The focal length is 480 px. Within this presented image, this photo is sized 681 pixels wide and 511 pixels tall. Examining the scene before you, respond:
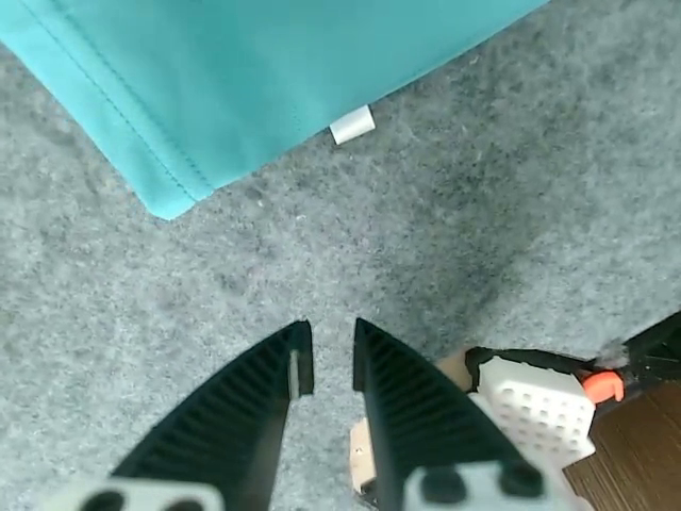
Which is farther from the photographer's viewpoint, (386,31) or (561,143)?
(561,143)

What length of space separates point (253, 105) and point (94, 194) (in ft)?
0.200

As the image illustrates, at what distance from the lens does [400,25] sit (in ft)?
0.466

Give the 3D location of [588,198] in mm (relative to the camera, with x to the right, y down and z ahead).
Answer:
(95, -22, 184)

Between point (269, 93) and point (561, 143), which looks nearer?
point (269, 93)

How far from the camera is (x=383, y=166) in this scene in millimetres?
166

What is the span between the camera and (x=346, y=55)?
0.475ft

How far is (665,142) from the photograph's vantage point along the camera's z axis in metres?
0.174

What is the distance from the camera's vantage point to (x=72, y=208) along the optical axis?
0.526 ft

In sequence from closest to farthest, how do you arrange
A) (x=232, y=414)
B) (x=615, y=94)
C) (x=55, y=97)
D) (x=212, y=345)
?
1. (x=232, y=414)
2. (x=55, y=97)
3. (x=615, y=94)
4. (x=212, y=345)

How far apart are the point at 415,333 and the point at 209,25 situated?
0.142 m

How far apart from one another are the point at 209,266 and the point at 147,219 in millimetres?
27

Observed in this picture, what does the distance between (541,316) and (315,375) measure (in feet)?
0.341

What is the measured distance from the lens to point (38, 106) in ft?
0.466

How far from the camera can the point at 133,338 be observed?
19.2 cm

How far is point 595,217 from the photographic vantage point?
189 mm

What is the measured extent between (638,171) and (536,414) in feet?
0.379

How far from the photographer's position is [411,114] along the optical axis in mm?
157

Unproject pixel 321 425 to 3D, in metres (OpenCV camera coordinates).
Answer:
(-0.009, 0.081, 0.233)

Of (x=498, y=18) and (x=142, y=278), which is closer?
(x=498, y=18)

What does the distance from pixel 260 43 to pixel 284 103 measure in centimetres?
1.8

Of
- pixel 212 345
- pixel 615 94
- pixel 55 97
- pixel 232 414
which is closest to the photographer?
pixel 232 414

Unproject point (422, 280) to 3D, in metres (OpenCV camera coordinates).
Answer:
(0.034, 0.010, 0.195)
